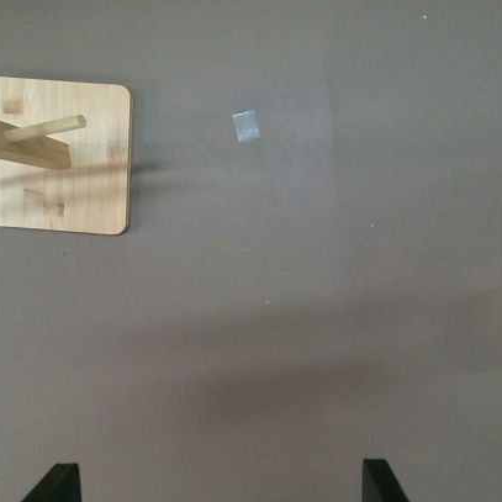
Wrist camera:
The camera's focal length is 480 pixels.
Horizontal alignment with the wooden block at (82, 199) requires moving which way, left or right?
Left
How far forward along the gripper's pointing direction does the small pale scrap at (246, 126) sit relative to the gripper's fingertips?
Around 37.2cm
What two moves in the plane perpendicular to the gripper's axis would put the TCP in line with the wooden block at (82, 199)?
18.1cm to the left and 13.2cm up
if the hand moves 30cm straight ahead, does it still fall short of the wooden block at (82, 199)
Yes
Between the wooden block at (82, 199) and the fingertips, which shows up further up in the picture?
The wooden block at (82, 199)
